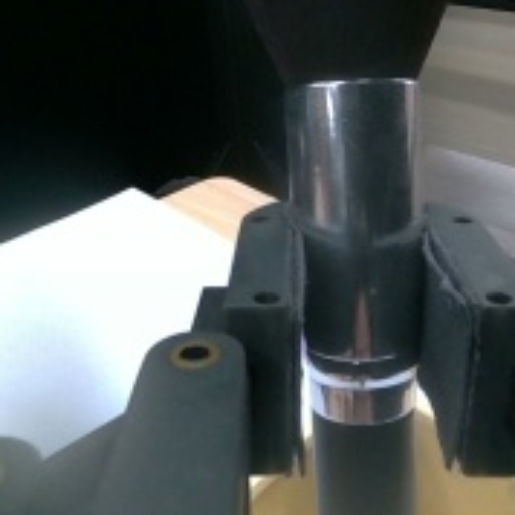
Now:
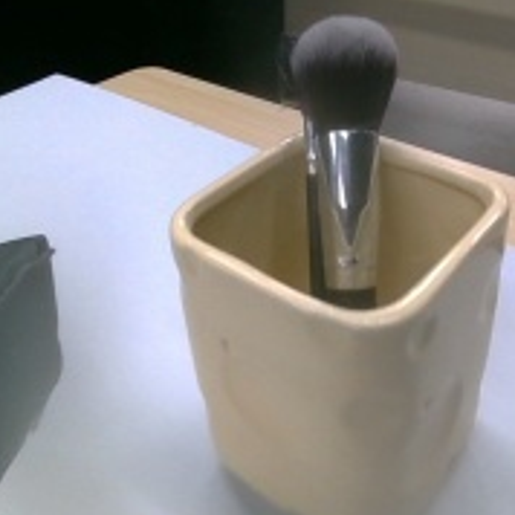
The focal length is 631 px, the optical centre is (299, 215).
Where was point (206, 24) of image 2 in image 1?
[281, 104]
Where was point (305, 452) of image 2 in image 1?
out of view
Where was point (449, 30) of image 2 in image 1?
out of view
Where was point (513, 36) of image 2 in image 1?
out of view
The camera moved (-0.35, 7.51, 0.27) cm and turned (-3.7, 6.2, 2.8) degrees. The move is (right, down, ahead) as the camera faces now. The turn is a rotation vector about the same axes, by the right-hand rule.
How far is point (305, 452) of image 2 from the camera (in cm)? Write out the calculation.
In image 1: out of view, so can't triangulate
Depth ≈ 18.2 cm
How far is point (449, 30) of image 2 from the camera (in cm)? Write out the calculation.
In image 1: out of view, so can't triangulate
Depth ≈ 146.8 cm
